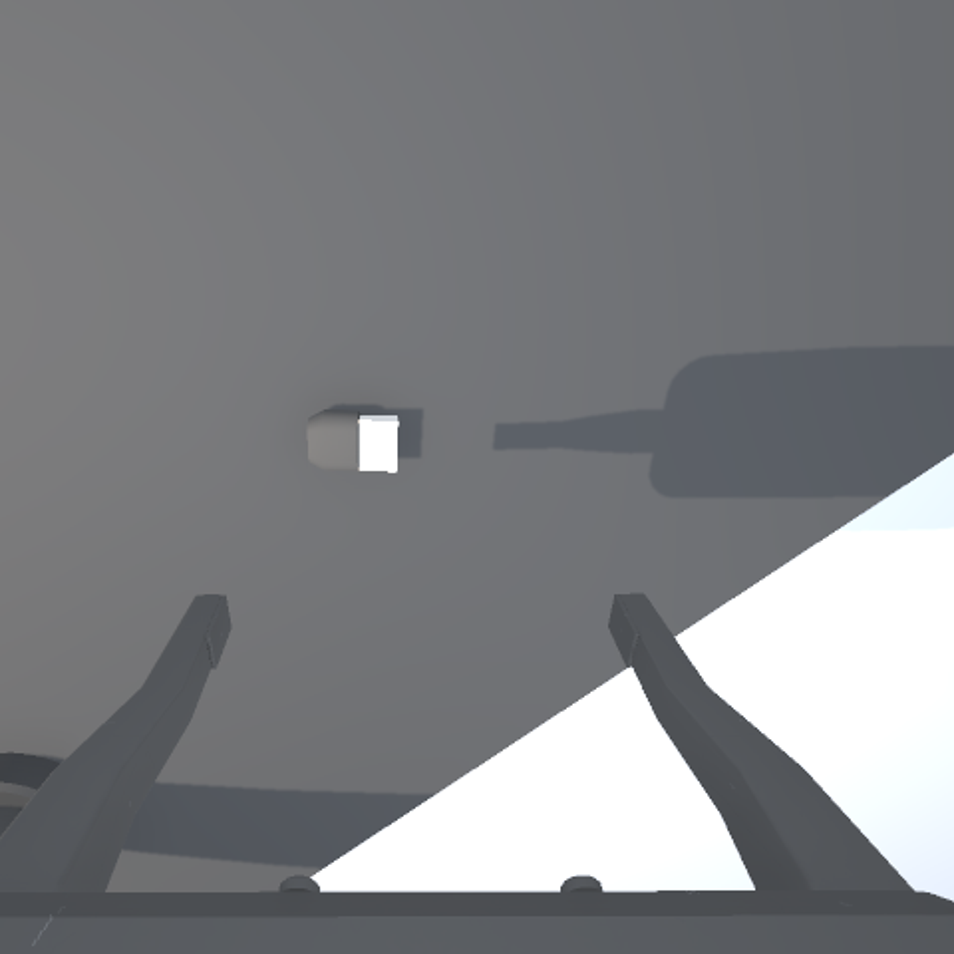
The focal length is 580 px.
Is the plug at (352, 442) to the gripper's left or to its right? Left!
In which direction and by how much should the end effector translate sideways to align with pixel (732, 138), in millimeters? 104 millimeters to the right to line up with pixel (732, 138).
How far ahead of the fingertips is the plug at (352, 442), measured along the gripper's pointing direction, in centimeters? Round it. Around 9 centimeters to go.
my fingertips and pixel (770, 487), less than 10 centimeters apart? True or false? False
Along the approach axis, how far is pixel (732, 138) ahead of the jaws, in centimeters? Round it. I'd say 11 centimeters.
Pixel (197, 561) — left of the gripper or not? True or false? True
